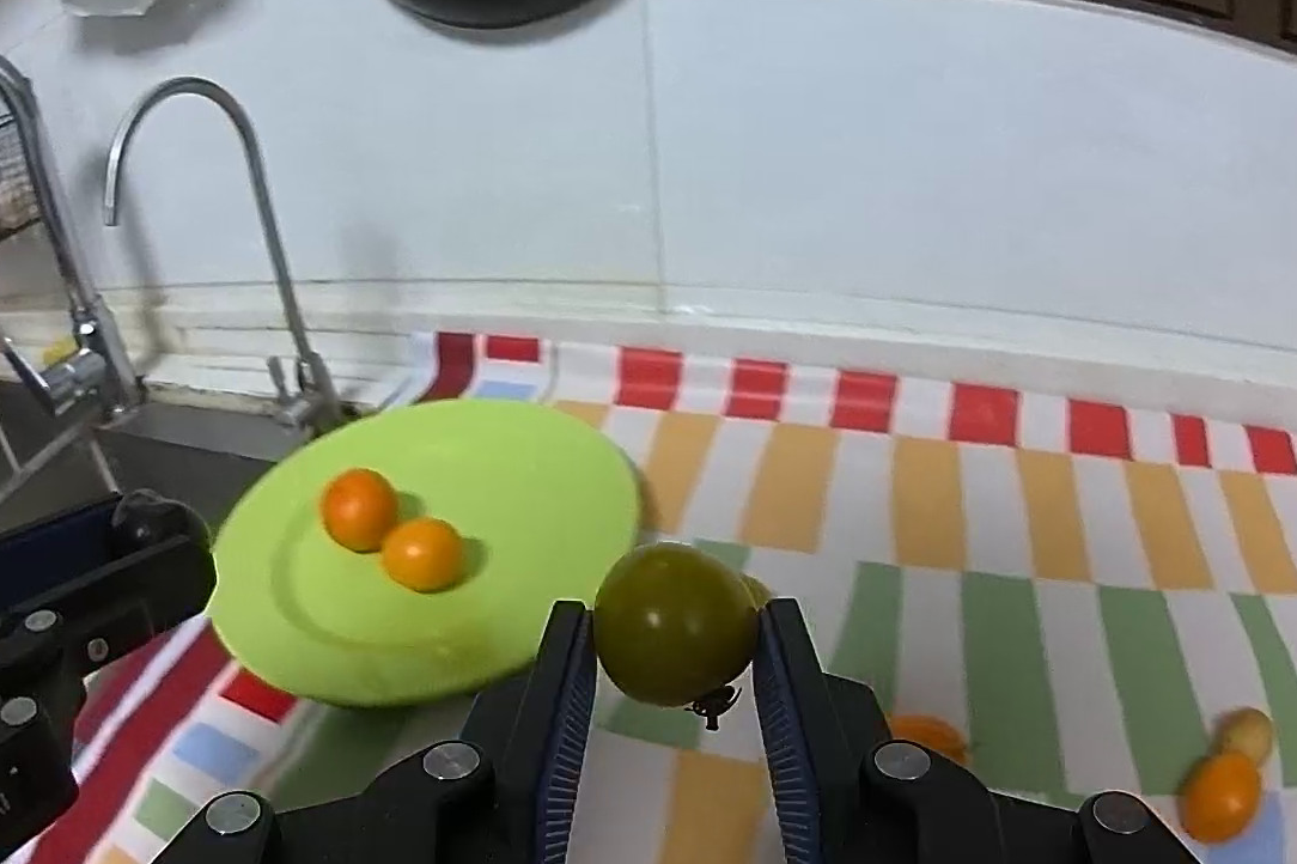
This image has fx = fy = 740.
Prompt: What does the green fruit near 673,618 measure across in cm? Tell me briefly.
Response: About 2.6 cm across.

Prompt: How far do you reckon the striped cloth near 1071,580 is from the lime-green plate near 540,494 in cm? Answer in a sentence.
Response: The distance is about 26.5 cm.

